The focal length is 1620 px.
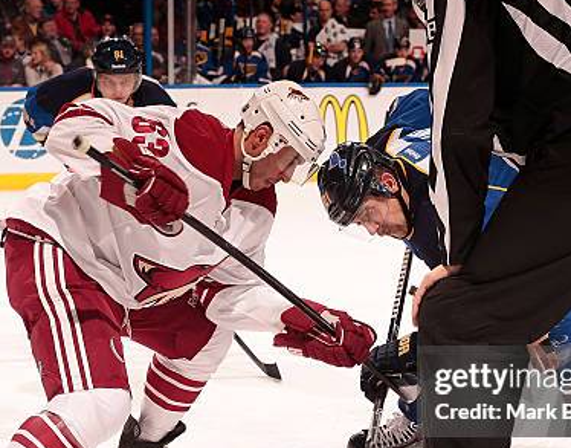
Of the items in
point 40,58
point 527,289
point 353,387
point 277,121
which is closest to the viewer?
point 527,289

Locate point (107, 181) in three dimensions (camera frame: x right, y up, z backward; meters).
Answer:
(-0.36, 0.09, -3.31)

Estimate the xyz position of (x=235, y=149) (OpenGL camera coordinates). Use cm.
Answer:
(-10, 16, -341)

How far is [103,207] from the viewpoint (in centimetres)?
345

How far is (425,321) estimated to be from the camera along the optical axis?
9.22 feet

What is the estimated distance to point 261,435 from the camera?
14.4ft

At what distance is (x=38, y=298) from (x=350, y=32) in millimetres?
9280

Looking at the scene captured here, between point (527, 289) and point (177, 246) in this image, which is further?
point (177, 246)

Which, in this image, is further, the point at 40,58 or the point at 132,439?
the point at 40,58

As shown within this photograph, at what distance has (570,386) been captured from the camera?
3.64 metres

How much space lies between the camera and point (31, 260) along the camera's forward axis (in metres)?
3.39

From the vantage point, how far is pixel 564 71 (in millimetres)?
2779

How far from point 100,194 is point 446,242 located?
903 mm

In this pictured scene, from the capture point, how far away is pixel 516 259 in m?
2.77

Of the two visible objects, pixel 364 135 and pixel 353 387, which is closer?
pixel 353 387

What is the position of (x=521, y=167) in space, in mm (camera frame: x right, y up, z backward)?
(429, 103, -2936)

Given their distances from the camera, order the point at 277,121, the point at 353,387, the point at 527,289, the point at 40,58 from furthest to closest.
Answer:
the point at 40,58 > the point at 353,387 > the point at 277,121 > the point at 527,289

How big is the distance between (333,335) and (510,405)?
0.69 m

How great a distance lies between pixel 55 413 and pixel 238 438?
1.33 metres

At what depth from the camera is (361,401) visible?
15.7 feet

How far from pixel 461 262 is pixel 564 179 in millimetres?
226

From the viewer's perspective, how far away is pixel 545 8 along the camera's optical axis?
276 centimetres

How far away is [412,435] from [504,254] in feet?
4.41
